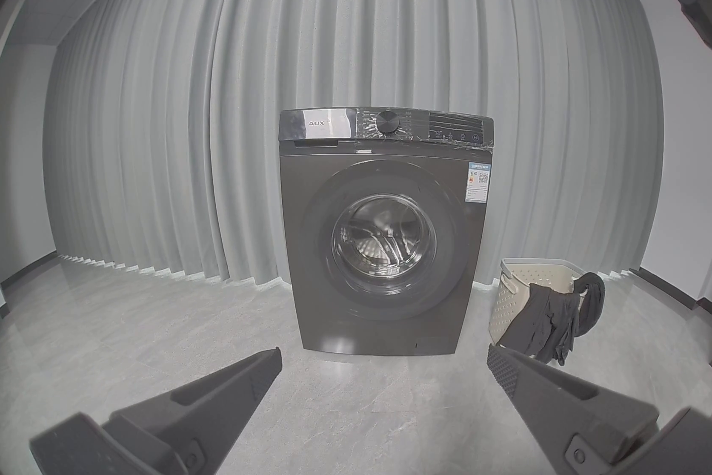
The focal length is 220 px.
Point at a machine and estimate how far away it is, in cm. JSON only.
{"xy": [384, 191], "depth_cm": 57.5}
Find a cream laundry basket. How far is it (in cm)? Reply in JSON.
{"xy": [551, 273], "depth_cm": 85.8}
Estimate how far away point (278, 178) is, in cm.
108.9
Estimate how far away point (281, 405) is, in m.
0.566
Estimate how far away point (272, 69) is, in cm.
87.0
